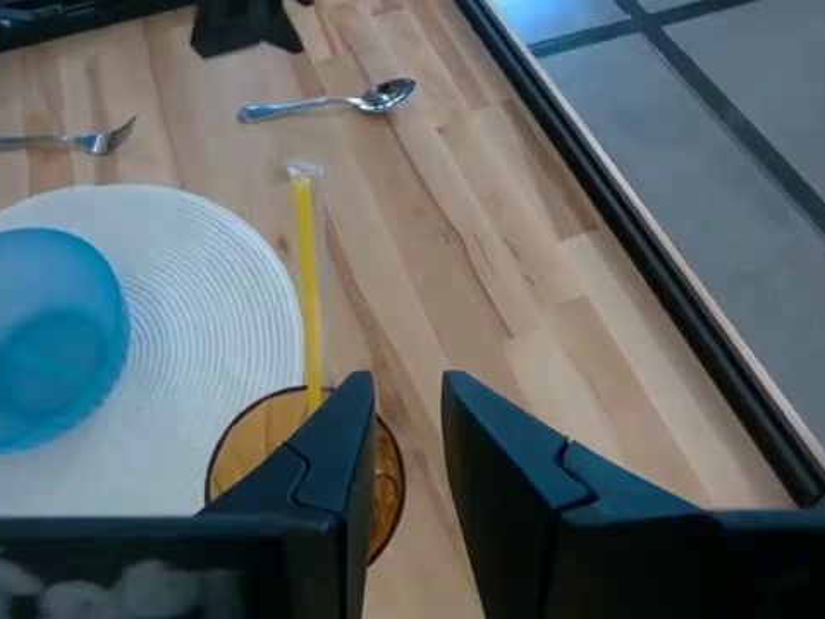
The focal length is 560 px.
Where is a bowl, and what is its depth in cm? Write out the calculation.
Position in the image: (0, 349)
Edge pixels: (0, 232), (0, 451)
Size in the image = 451 - 232 = 219 px
True size: about 16.4 cm
Distance from the camera = focal length * true size / size in the image = 560 * 16.4 / 219 = 41.9 cm
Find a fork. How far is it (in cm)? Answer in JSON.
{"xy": [97, 143], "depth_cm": 55.2}
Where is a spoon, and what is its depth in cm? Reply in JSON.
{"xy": [387, 95], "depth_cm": 56.6}
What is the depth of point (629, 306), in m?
0.455
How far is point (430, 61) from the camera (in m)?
0.596
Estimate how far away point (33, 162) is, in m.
0.545
